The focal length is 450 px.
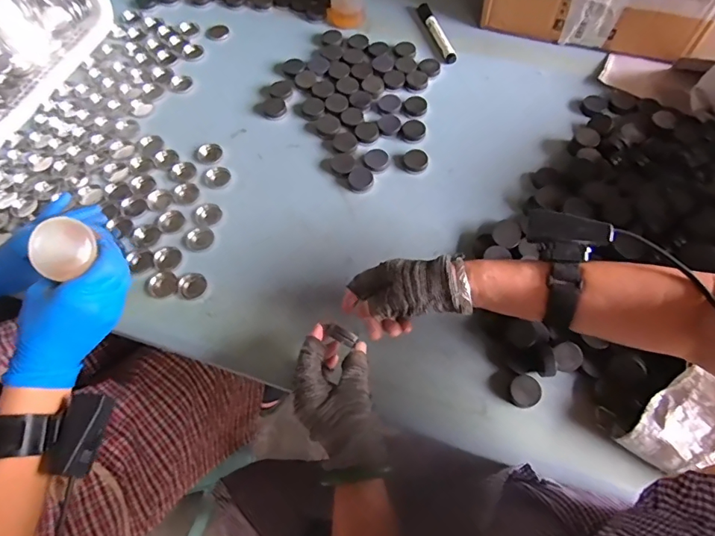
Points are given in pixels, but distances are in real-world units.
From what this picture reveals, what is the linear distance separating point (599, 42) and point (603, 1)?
0.067m

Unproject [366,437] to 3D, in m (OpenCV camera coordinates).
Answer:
(0.008, 0.152, 0.403)

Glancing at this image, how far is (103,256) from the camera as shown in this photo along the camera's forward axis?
0.428m

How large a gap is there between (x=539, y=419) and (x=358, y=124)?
0.445m

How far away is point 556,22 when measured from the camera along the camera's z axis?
0.691m

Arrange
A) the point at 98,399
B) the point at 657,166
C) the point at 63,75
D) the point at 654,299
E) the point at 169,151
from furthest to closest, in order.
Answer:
the point at 63,75 → the point at 169,151 → the point at 657,166 → the point at 98,399 → the point at 654,299

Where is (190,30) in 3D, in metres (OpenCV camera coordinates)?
(-0.279, -0.396, 0.748)

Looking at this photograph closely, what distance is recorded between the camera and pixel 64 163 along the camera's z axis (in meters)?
0.626

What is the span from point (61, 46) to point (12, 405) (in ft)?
1.951

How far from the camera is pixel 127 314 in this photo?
1.718 feet

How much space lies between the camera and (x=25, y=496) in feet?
1.263

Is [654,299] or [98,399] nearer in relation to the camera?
[654,299]

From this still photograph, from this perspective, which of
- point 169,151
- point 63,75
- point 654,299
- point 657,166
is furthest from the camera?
point 63,75

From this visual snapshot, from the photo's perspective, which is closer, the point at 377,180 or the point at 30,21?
the point at 377,180

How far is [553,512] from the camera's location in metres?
0.387

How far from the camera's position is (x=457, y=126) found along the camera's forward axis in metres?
0.645

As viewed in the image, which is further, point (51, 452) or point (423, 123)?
point (423, 123)

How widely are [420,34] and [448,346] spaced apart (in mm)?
526

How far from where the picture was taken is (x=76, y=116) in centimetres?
66.2

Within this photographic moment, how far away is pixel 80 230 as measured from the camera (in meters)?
0.414

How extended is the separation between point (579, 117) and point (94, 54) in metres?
0.759

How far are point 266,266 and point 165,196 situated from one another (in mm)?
178

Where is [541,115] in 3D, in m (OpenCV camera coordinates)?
(0.272, -0.225, 0.660)
